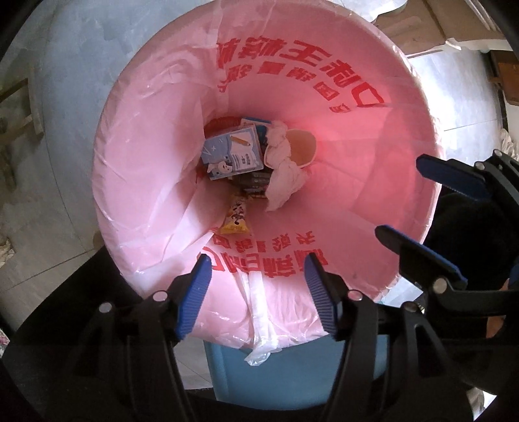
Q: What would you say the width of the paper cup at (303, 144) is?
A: Width-wise, the paper cup at (303, 144) comes in at 39 millimetres.
